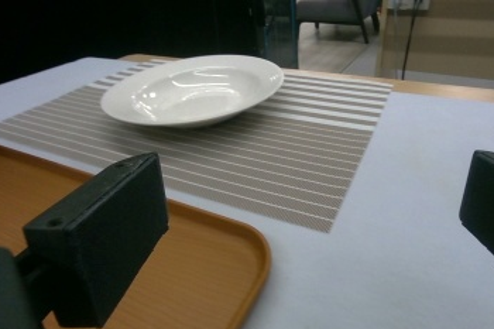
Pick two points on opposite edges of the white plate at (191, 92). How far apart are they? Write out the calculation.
Physical size ≈ 20.2 cm
Opposite edges: (103, 108), (282, 76)
Size in the image = √((282 - 103)² + (108 - 76)²) = 182 px
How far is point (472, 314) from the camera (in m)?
0.166
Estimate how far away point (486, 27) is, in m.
1.250
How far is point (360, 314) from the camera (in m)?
0.170
